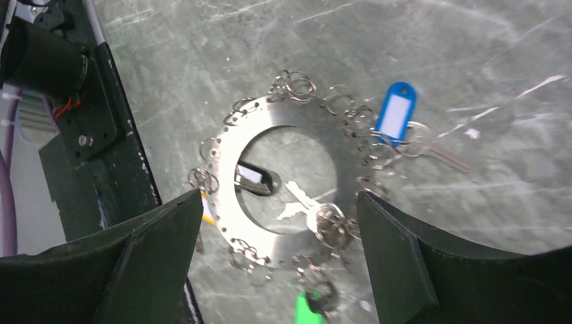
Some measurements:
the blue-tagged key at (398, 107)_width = 22 millimetres
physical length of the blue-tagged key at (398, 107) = 41 millimetres
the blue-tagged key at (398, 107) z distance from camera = 212 millimetres
